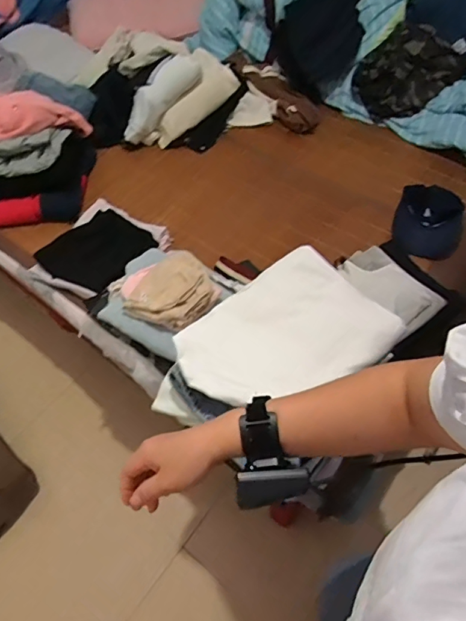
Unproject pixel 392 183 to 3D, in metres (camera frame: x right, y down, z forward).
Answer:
(0.472, -0.376, 1.380)

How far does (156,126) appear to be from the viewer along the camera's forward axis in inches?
60.47

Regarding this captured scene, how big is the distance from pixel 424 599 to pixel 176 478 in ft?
0.855

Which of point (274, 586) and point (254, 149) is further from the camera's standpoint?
point (254, 149)

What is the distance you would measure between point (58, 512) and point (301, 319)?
3.405 ft

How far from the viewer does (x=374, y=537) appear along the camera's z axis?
1.050 metres

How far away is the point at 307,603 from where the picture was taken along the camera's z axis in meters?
1.112

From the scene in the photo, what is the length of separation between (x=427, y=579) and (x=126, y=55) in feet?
5.602

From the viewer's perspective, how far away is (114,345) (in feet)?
3.301

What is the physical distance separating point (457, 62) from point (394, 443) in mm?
1443

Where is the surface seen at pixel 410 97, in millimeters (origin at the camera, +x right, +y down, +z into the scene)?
(560, -671, 1473)

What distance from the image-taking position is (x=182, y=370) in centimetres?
69.7

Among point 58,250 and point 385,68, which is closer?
point 58,250

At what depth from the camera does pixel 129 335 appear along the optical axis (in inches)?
36.85

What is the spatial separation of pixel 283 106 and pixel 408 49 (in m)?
0.408

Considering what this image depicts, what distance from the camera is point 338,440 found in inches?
16.69

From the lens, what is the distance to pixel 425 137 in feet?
4.691

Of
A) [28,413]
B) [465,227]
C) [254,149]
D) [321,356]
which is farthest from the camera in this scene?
[254,149]

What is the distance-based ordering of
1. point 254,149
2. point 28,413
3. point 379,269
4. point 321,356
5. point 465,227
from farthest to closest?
1. point 254,149
2. point 28,413
3. point 465,227
4. point 379,269
5. point 321,356

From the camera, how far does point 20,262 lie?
4.129 ft

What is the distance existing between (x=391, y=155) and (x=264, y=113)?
45.4 centimetres

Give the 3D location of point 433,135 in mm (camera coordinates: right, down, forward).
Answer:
(606, -530, 1416)
